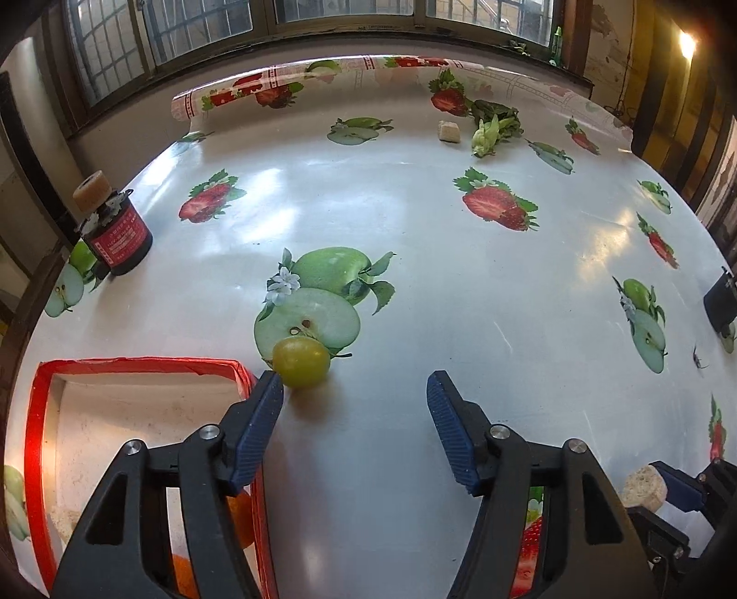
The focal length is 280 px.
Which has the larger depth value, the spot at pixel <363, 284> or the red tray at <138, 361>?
the spot at pixel <363, 284>
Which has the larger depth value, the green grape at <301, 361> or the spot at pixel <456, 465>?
the green grape at <301, 361>
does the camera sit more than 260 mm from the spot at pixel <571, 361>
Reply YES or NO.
NO
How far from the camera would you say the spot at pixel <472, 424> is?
7.7 cm
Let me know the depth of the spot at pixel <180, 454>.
6.1 cm
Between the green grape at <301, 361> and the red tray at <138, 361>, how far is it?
9.0 cm
